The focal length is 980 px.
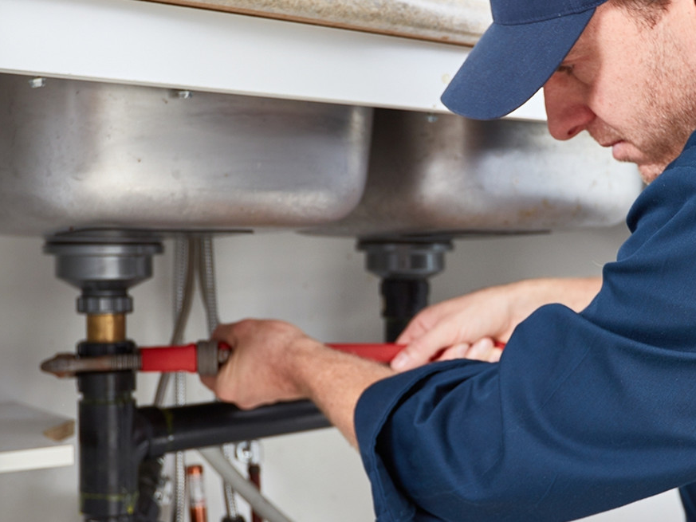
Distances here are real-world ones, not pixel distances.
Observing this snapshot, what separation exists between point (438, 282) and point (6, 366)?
652mm

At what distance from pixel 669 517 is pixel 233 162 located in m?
0.98

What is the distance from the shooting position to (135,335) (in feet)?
4.06

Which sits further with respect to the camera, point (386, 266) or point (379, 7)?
point (386, 266)

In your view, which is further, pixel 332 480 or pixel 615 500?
pixel 332 480

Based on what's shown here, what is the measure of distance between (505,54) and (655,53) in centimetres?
9

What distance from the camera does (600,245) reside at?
1456 millimetres

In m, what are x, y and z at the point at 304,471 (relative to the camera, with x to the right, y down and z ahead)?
(-0.06, 0.30, 1.40)

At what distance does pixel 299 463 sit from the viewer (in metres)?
1.39

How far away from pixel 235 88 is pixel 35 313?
0.60 meters

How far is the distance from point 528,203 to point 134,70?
518 millimetres

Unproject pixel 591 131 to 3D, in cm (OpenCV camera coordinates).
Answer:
(17, -9, 69)

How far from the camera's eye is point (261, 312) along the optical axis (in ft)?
4.37

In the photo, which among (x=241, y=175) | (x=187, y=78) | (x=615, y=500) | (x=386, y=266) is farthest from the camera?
(x=386, y=266)

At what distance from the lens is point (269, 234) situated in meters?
1.33

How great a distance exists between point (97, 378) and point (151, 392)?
35 centimetres

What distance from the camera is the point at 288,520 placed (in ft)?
3.88

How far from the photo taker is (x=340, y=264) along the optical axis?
4.58 ft

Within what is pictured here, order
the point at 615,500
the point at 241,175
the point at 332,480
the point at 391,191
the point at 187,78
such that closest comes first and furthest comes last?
the point at 615,500 → the point at 187,78 → the point at 241,175 → the point at 391,191 → the point at 332,480

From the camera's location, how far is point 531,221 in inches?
41.9

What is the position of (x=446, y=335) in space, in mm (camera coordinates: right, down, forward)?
(93, 70, 924)

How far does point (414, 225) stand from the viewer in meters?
1.03

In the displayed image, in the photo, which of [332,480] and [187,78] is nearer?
[187,78]
